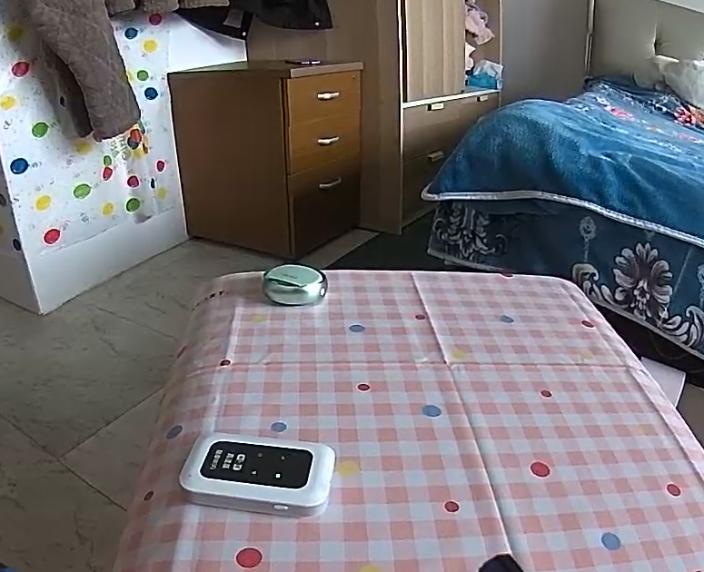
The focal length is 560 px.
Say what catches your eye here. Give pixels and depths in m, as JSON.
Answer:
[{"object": "pink checked cloth", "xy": [478, 438], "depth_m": 0.401}, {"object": "green round case", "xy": [293, 283], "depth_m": 0.574}, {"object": "dark screen", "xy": [257, 473], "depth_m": 0.334}]

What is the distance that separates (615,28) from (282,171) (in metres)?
1.770

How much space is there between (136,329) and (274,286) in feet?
3.033

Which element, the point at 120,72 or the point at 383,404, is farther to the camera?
the point at 120,72

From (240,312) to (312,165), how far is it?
3.815 feet

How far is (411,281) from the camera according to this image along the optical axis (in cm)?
64.5

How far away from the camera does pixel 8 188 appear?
1260 millimetres

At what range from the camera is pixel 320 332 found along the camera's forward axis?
20.91 inches

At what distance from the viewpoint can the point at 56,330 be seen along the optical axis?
4.474ft

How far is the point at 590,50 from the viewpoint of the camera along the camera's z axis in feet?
7.554

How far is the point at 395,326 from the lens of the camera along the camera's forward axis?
1.794 ft

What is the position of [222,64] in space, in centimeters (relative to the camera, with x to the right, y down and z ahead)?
(-40.7, -78.3, 180.4)

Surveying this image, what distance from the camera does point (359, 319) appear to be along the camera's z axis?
21.95 inches

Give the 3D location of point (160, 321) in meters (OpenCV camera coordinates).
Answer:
(-0.496, 0.085, 1.398)

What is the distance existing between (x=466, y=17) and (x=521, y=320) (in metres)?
2.076

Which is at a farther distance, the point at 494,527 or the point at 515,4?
the point at 515,4

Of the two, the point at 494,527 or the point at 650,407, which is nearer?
the point at 494,527

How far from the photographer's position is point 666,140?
1.089 m
